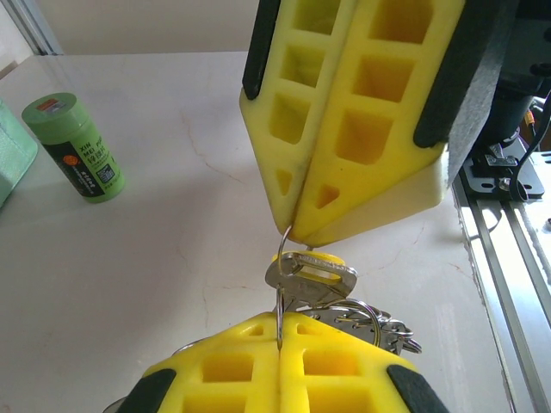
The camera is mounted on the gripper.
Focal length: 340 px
> In this image, is the green cylinder located at <58, 118> narrower than 0.12 m? (Y/N)
Y
> Please tell me the depth of the green cylinder located at <58, 118> as seen from the camera.
0.295 m.
